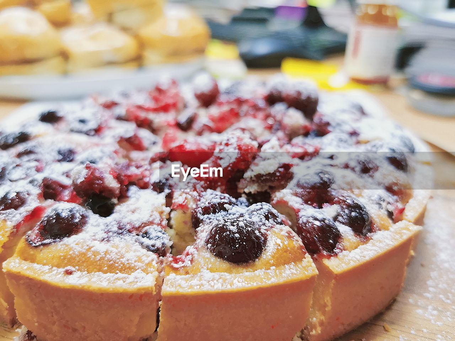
narrower than 40 millimetres, the dark baked berry at pixel 236,240? Answer yes or no. -> yes
The berry topping at pixel 58,224 is how far from the camera? (Unit: mm) -> 197
In this picture, how far from the camera is the dark baked berry at pixel 236,240? (Unit: mm) -> 190
How long is the berry topping at pixel 58,224 please? (Unit: mm) -> 25
